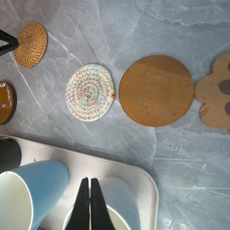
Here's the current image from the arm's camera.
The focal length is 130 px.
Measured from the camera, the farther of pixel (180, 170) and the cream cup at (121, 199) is pixel (180, 170).
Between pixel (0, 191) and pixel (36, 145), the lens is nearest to pixel (0, 191).
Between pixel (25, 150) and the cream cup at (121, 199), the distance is 250 mm.
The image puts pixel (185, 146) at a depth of 219 mm.
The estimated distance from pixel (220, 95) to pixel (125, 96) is 130 mm.
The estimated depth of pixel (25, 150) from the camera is 275 mm.
